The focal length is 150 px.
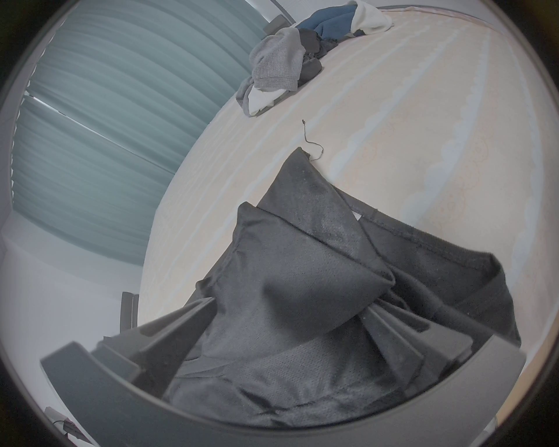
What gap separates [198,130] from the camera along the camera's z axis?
115.1 cm

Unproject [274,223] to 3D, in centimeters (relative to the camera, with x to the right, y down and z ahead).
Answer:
(-0.4, 0.0, 13.2)

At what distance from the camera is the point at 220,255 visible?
0.187 meters

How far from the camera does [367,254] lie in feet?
0.260

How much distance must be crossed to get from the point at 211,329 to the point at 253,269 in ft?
0.293

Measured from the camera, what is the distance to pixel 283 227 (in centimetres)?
12.5

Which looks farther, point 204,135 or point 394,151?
point 204,135

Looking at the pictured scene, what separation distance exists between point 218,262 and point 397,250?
17.7 centimetres

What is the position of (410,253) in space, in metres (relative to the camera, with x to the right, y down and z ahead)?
(0.078, 0.018, 0.071)

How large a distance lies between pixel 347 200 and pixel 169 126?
160.2cm

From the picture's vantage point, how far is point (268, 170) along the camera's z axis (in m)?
0.186

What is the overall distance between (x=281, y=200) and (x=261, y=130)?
0.188 metres

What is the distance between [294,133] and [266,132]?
0.075 m

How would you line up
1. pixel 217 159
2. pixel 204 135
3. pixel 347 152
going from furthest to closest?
pixel 204 135
pixel 217 159
pixel 347 152

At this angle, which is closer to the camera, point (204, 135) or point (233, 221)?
point (233, 221)

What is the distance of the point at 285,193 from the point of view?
5.38 inches

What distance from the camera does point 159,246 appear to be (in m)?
0.499

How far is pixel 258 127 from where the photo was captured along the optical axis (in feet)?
0.859

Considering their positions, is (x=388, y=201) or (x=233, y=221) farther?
(x=233, y=221)

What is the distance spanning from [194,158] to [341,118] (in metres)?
0.727

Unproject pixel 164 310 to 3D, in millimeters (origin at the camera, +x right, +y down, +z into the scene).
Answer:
(-275, 209, 278)

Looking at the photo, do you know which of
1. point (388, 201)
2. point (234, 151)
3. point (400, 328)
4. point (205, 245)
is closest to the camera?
point (400, 328)

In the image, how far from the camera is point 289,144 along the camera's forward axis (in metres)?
0.178
